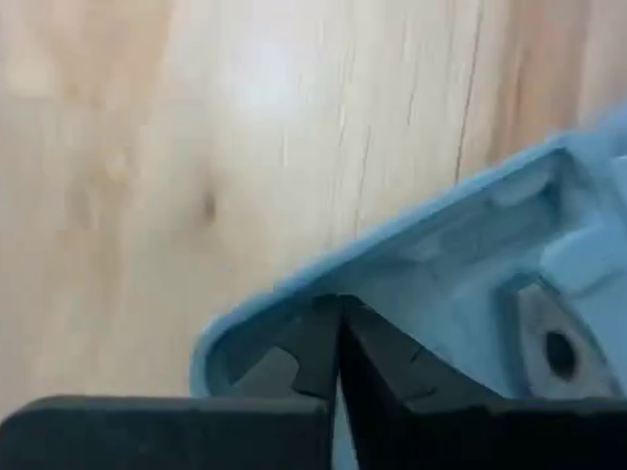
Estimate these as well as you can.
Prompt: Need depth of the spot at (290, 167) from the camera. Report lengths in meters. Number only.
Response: 0.122

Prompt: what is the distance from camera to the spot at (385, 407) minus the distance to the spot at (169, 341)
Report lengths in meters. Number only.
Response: -0.048

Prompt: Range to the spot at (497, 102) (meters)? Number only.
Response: 0.135

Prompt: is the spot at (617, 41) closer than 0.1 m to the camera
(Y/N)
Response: N

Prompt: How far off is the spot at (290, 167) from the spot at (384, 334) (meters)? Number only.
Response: 0.060

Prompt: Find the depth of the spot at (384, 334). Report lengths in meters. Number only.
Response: 0.081

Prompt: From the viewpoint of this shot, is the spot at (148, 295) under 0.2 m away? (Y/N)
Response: Y

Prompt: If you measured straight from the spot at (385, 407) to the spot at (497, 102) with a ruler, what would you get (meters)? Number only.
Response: 0.108

